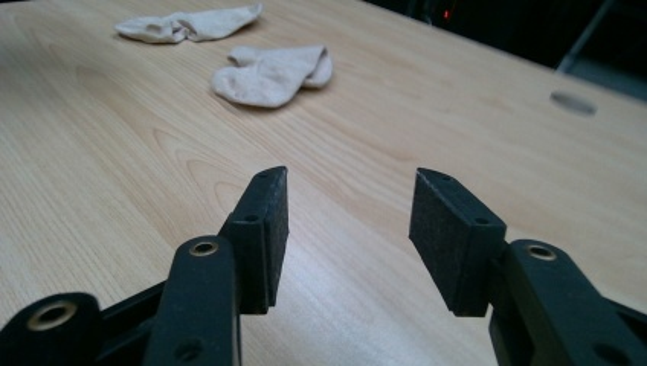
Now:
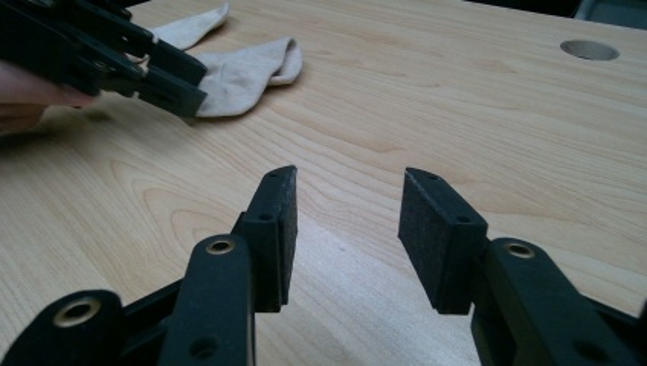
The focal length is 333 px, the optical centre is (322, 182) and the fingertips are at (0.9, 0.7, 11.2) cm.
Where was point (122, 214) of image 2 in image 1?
[168, 178]
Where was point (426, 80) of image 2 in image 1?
[438, 105]
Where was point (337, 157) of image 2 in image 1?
[362, 158]
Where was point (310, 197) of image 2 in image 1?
[339, 188]
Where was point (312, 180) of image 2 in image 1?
[341, 174]
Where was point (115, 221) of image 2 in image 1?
[162, 183]
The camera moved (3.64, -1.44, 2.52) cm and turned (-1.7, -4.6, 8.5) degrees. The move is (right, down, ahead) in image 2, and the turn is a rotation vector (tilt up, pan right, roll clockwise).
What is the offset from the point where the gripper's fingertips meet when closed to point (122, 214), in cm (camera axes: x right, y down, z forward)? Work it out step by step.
Match in image 1: (168, 178)
Lens distortion: small
Without the rotation = (168, 178) rotated by (1.7, 4.6, -8.5) degrees = (200, 189)
Disparity in x = 200 − 122 = 78 px
Pixels from centre = 200 − 322 = -122 px
Depth = (focal length × move right − pixels from centre × move ahead) ÷ disparity = (333 × 3.64 − (-122) × 2.52) ÷ 78 = (1212.12 − (-307.44)) ÷ 78 = 1519.56 ÷ 78 = 19.5 cm
Right of the camera = (x − centre x) × depth ÷ focal length = (122 − 322) × 19.5 ÷ 333 = -11.7 cm
Down from the camera = (y − centre y) × depth ÷ focal length = (214 − 182) × 19.5 ÷ 333 = 1.9 cm
From the fingertips = (right, down, depth) − fingertips = (-11.7, 1.9, 19.5) − (0.9, 0.7, 11.2) = (-12.6, 1.2, 8.3) cm
Is that point where the fingertips would close? no
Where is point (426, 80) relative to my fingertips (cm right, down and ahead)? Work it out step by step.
Match in image 1: (438, 105)
Lens distortion: small
Without the rotation = (438, 105) rotated by (1.7, 4.6, -8.5) degrees = (456, 73)
Disparity in x = 456 − 426 = 30 px
Pixels from centre = 456 − 322 = 134 px
Depth = (focal length × move right − pixels from centre × move ahead) ÷ disparity = (333 × 3.64 − 134 × 2.52) ÷ 30 = (1212.12 − 337.68) ÷ 30 = 874.44 ÷ 30 = 29.1 cm
Right of the camera = (x − centre x) × depth ÷ focal length = (426 − 322) × 29.1 ÷ 333 = 9.1 cm
Down from the camera = (y − centre y) × depth ÷ focal length = (80 − 182) × 29.1 ÷ 333 = -8.9 cm
From the fingertips = (right, down, depth) − fingertips = (9.1, -8.9, 29.1) − (0.9, 0.7, 11.2) = (8.2, -9.6, 17.9) cm
Is that point where the fingertips would close? no
